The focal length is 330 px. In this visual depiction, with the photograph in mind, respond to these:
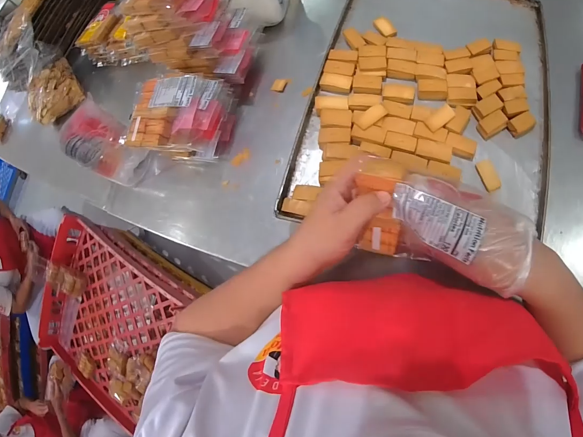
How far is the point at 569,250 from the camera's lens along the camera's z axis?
1.054ft

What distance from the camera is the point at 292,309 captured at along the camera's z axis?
26.7cm

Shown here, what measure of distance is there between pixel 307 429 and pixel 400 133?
1.057ft

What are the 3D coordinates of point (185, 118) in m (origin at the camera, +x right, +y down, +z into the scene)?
(-0.149, -0.132, 0.419)

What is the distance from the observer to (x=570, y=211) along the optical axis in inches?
13.15

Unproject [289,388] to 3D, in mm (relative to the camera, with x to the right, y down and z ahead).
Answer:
(-6, 116, 205)

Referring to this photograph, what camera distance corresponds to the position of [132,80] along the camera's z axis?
693mm

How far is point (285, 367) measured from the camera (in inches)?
8.68

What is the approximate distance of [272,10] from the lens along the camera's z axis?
0.47 metres

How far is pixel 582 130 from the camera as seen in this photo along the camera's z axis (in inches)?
12.66

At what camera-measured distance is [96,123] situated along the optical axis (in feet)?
1.45

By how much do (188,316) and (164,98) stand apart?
0.945 ft

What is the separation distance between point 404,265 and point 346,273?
0.09m

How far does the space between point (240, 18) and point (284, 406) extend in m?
0.48

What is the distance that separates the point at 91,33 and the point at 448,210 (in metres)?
0.80

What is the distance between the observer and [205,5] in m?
0.36

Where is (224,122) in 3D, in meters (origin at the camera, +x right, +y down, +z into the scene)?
(-0.106, -0.143, 0.480)
